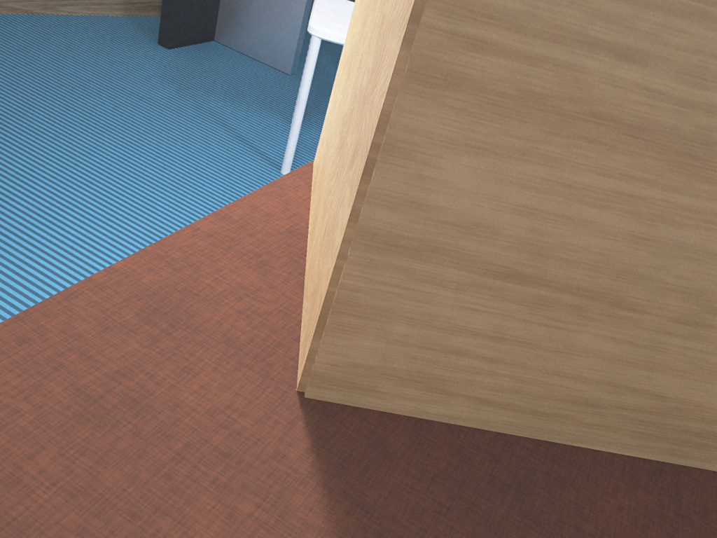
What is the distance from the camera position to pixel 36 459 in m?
0.265

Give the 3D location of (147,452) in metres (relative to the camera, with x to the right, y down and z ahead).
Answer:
(-0.086, 0.075, 0.282)

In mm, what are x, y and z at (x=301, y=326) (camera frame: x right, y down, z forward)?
(-31, 31, 374)

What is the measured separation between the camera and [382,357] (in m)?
0.318

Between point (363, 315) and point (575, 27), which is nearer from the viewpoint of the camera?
point (575, 27)

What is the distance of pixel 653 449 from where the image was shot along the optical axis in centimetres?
35.7

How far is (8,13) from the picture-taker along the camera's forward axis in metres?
2.601

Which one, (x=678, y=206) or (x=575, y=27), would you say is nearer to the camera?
(x=575, y=27)

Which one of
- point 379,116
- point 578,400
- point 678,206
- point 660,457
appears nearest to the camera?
point 379,116

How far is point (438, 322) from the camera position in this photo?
0.307 m

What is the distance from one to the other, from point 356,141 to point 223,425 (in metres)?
0.139

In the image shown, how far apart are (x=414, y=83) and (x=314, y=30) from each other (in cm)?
174.6

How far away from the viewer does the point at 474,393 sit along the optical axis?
33.2 centimetres

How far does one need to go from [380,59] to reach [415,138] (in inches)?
1.92

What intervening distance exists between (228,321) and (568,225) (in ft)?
0.589

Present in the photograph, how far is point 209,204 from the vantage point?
1.866m

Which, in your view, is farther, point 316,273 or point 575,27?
point 316,273

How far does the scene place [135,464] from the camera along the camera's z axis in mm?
275

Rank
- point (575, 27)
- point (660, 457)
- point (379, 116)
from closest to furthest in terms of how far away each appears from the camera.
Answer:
point (575, 27)
point (379, 116)
point (660, 457)

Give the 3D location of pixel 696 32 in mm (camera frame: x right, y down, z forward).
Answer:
(117, -82, 238)

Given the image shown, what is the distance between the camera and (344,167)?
334 millimetres

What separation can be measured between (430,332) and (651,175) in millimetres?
113

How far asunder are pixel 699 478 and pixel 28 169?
70.15 inches
